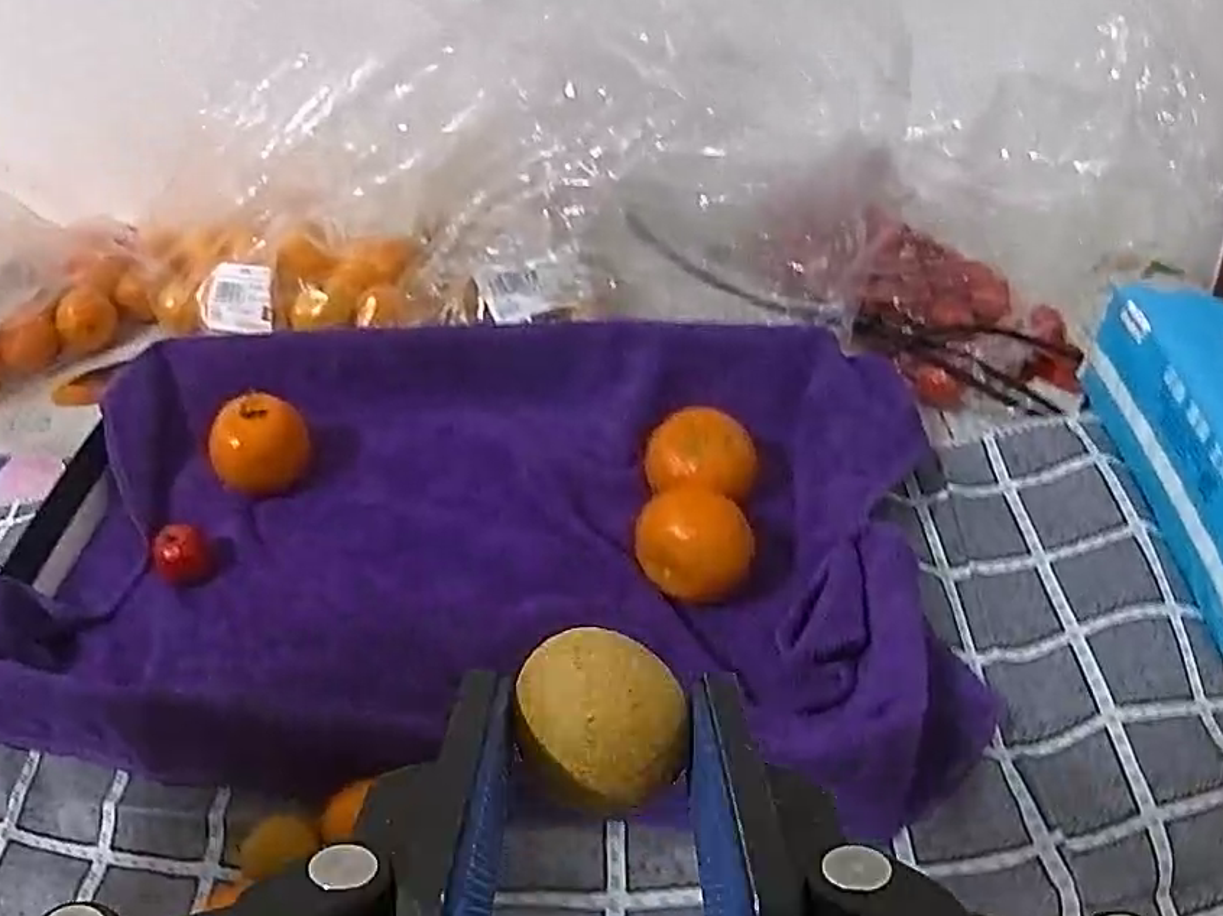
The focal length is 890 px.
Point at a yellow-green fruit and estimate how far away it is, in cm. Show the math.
Location: (602, 705)
Edges: (533, 653), (666, 785)
Size in pixels = √((666 - 533)² + (785 - 653)²) = 187 px
Actual size ≈ 2.4 cm
Distance from the camera = focal length × actual size / size in pixels = 890 × 2.4 / 187 = 11.4 cm
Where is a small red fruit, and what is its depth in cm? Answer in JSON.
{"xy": [177, 549], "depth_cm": 31.7}
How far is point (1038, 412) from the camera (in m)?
0.365
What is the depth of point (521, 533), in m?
0.334
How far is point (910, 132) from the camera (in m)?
0.436
